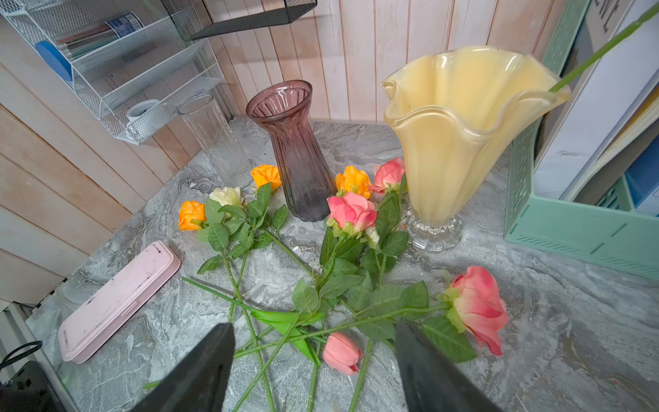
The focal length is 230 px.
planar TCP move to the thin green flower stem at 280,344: Left: 4.9 centimetres; down: 20.1 centimetres.
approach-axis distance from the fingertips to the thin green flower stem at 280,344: 13.0 centimetres.
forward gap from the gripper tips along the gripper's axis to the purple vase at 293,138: 27.7 centimetres.
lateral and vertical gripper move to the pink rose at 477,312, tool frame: Right: 17.7 centimetres; down: 12.8 centimetres.
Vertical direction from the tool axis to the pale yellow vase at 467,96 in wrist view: Up.
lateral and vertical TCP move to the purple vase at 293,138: Left: 3.6 centimetres; up: 1.7 centimetres.
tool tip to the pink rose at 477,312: 24.8 centimetres.
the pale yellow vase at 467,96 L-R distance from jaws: Right: 17.0 centimetres.
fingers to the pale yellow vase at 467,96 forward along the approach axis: 22.2 centimetres.
